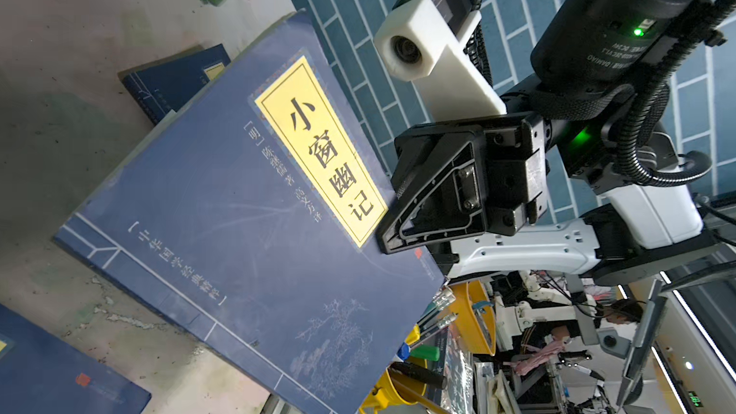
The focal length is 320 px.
Do you know how wide the yellow label at (294, 105) is? I need it in metres.
0.029 meters
The yellow label at (294, 105): how long? I need it in metres.
0.087 meters
Give me the depth of the yellow label at (294, 105). I need it in metres.
0.145 meters
